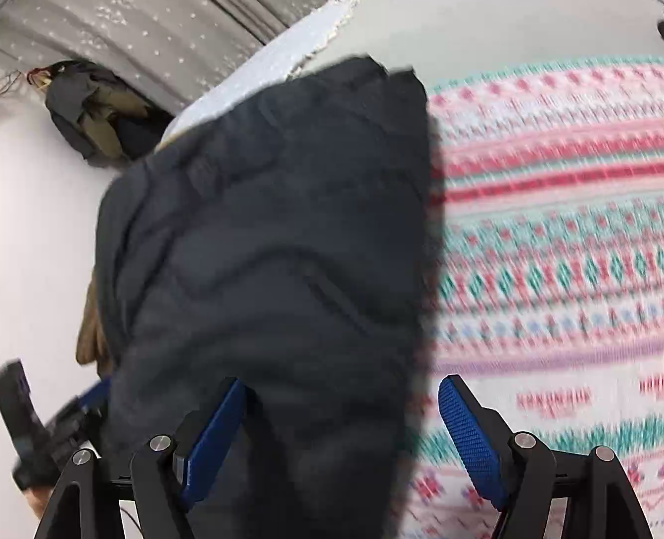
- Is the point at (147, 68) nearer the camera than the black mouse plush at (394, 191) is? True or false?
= not in the image
